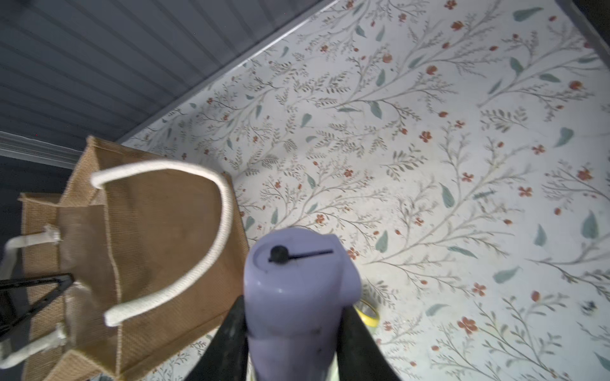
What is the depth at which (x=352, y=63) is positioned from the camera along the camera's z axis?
0.405 meters

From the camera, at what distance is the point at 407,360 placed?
0.978 feet

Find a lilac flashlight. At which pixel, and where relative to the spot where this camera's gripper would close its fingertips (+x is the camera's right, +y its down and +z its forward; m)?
(294,279), offset (-0.001, -0.023, -0.028)

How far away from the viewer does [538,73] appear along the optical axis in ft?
0.960

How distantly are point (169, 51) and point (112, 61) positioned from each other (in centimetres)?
12.5

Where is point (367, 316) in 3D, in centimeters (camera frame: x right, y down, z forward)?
(9.8, 16.5, 29.1)

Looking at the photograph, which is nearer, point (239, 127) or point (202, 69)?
point (239, 127)

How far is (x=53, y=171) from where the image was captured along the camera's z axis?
0.673 m

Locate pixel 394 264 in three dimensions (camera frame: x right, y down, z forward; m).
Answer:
(0.150, 0.110, 0.324)

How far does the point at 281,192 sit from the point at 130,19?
1.413 feet

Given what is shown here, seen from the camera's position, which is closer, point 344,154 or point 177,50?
point 344,154

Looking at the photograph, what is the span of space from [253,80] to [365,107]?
0.266m

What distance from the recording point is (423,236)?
1.035 feet

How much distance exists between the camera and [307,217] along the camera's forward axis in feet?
1.281

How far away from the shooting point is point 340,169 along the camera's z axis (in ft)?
1.249

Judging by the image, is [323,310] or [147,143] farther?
[147,143]

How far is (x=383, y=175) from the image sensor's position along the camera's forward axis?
351 millimetres

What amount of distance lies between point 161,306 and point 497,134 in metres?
0.471
